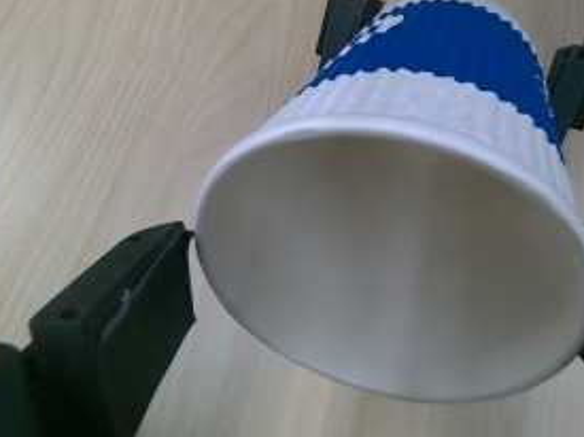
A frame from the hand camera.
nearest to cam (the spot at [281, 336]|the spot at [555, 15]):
spot at [281, 336]
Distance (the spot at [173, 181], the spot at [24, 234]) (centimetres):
8
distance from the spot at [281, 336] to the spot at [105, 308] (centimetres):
6
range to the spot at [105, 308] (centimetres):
7
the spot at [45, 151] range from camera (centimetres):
27
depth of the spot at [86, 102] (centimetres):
28
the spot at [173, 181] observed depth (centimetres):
26
